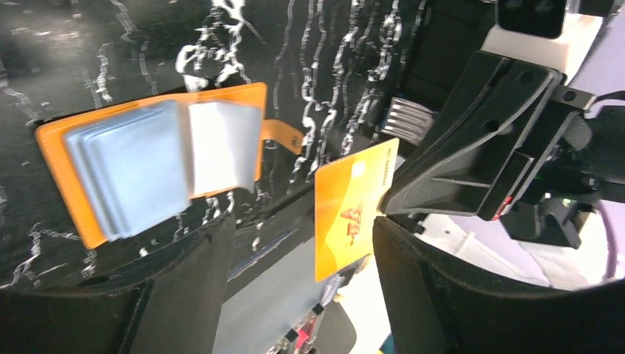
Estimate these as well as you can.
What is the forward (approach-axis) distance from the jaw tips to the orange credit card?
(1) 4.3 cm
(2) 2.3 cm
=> 2
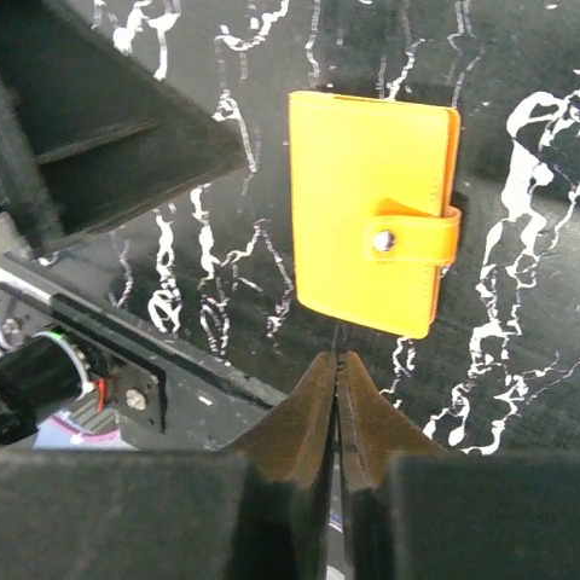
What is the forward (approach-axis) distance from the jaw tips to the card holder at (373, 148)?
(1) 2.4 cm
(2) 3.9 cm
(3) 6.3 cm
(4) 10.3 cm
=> 4
